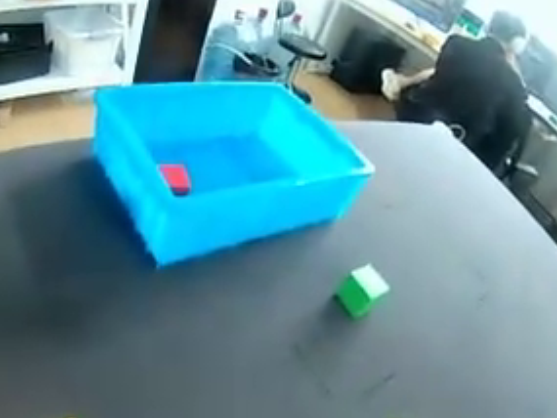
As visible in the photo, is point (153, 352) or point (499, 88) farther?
point (499, 88)

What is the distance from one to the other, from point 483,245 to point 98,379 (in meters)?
0.523

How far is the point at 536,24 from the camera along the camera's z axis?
228.0 centimetres

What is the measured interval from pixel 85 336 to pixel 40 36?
5.849 ft

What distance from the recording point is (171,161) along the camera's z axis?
0.401 metres

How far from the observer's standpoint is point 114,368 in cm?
23.2

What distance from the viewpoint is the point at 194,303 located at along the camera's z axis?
29.3cm

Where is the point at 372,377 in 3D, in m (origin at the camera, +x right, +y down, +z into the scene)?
(0.077, 0.130, 0.299)

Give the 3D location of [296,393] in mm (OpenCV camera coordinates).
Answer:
(14, 127, 266)

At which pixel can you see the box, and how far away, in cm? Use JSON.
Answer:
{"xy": [221, 202], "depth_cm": 29.0}

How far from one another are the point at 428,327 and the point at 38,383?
337 millimetres

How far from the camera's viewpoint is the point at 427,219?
1.700 ft

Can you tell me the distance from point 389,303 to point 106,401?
0.263 m

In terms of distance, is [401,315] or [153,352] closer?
[153,352]

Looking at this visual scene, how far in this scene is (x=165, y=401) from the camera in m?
0.229

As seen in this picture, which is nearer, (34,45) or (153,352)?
(153,352)

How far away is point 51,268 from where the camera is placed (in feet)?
0.882

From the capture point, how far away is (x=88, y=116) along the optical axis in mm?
1634
